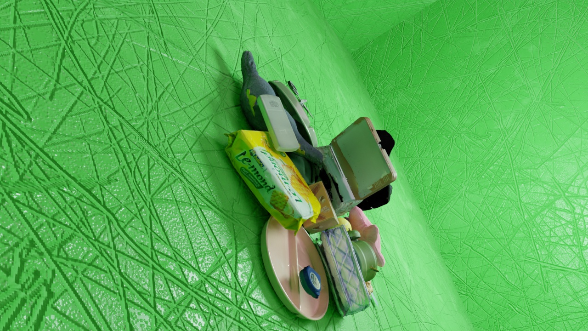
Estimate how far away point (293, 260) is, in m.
0.851
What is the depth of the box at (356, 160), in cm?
108.0
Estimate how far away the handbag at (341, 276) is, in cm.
97.2
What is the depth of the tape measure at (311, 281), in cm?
82.8
